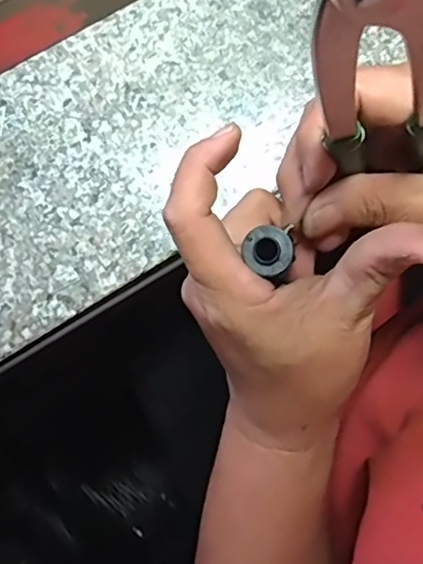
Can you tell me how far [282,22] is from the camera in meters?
0.323

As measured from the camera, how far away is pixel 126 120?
0.320 metres

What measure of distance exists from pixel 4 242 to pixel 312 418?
0.193 meters

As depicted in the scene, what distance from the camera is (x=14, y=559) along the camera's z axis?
3.471 feet

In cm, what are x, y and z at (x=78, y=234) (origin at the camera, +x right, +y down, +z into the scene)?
(-7.5, -2.8, 31.5)

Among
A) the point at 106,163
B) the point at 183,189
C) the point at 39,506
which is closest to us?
the point at 183,189

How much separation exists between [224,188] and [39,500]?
0.876 m

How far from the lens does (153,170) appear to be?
318 millimetres

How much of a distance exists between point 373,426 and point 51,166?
234mm

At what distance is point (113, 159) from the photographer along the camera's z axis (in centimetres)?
31.9

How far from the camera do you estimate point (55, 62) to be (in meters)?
0.325

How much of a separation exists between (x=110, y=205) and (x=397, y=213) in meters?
0.168

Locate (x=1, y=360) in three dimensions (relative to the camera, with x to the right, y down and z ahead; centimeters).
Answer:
(-11.4, 4.1, 31.2)

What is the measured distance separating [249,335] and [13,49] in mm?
237

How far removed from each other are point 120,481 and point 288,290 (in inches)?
33.82

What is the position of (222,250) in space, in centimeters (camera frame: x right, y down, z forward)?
(0.4, -1.2, 19.9)

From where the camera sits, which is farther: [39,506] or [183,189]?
[39,506]

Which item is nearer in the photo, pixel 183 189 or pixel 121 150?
pixel 183 189

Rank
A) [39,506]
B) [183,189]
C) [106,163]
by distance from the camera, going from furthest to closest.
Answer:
[39,506] > [106,163] > [183,189]

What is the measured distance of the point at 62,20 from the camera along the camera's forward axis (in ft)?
1.050

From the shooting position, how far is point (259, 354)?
212mm

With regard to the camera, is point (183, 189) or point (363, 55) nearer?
point (183, 189)

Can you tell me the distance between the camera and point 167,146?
1.045 ft
